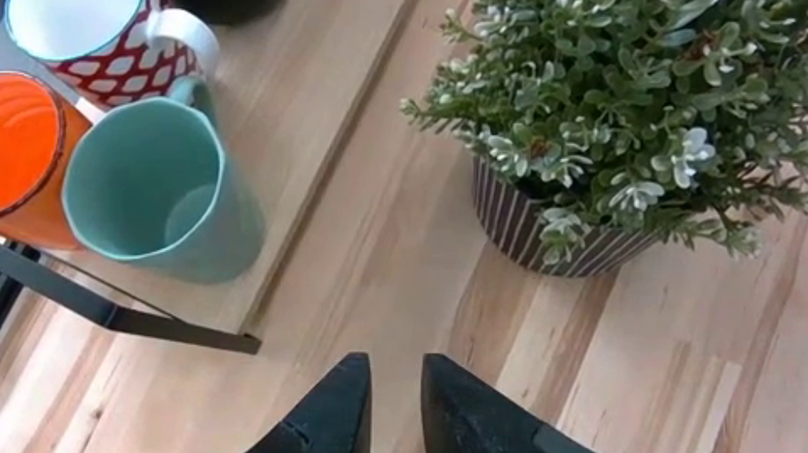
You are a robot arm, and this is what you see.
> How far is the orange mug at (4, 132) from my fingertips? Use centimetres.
30.6
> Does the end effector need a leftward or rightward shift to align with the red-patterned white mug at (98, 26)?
left
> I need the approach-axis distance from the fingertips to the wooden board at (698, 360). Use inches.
8.4
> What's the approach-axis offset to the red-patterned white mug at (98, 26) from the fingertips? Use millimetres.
224
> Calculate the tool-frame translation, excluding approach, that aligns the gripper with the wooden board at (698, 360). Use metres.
right: 0.210, then down: 0.109
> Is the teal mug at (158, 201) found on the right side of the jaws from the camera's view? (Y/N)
N
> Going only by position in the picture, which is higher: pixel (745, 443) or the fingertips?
the fingertips
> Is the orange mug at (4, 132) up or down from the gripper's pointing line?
up
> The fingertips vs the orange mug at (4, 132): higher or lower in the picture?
lower
